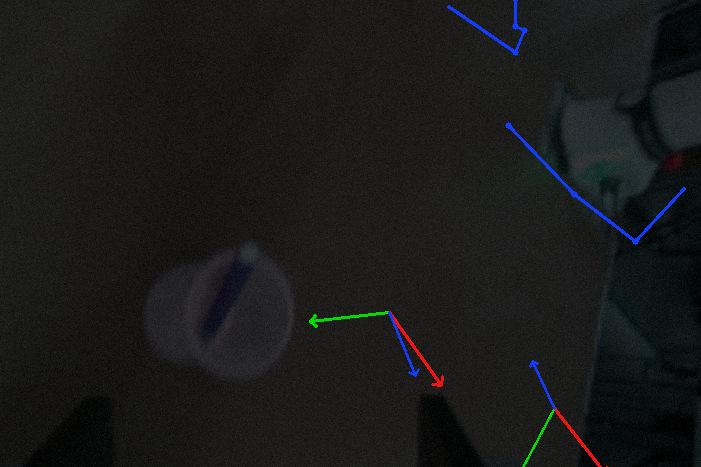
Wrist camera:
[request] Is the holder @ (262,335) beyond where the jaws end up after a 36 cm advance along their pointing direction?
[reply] No
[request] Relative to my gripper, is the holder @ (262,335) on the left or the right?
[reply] Left
